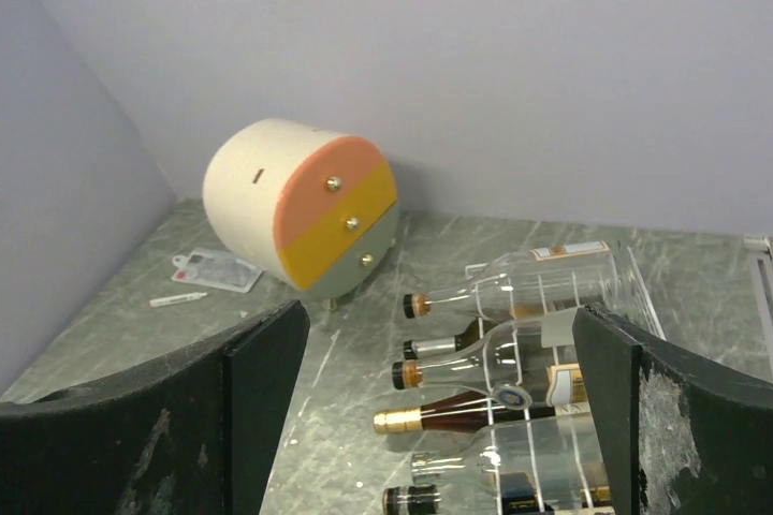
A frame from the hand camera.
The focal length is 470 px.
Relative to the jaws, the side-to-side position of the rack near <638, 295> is twenty centimetres to the right.
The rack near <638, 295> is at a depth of fifty centimetres.
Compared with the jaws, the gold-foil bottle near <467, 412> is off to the right.
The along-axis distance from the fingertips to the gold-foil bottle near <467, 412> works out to thirteen centimetres.
